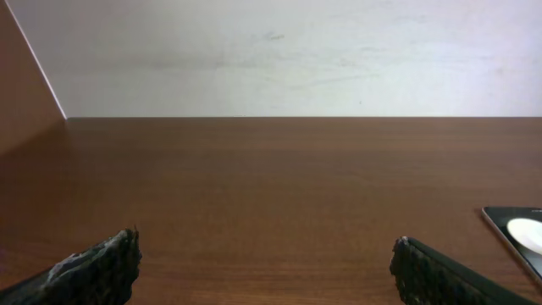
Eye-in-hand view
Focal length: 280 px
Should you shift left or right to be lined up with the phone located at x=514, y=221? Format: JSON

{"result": "right"}

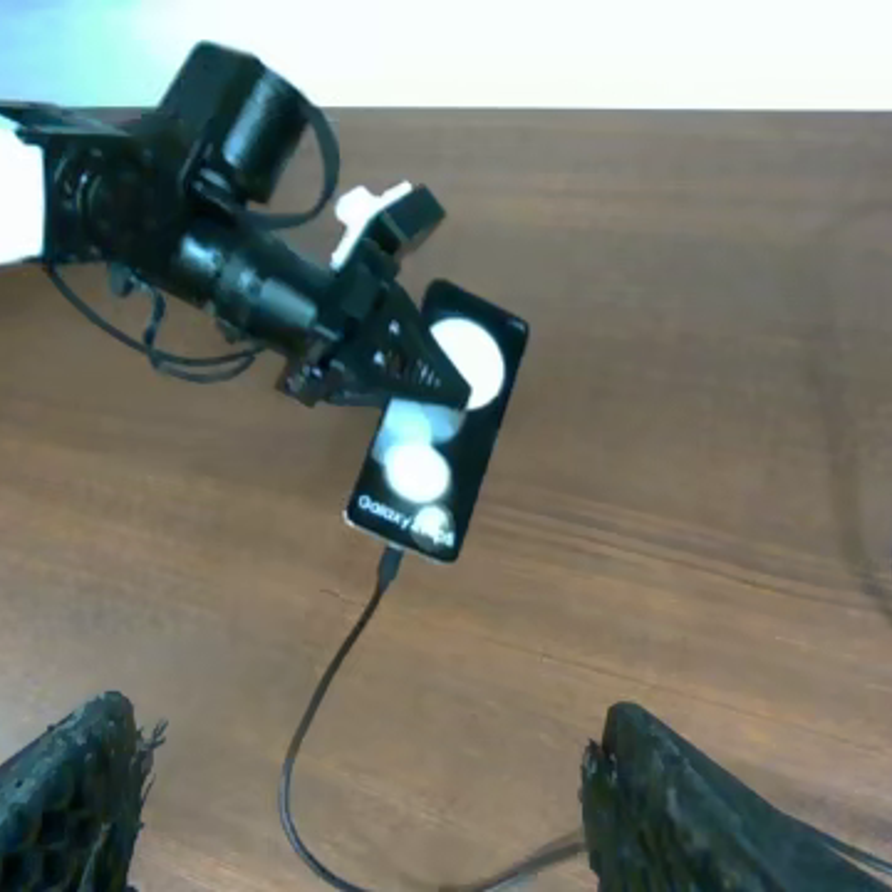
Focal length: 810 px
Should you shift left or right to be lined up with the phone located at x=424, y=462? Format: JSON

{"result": "right"}

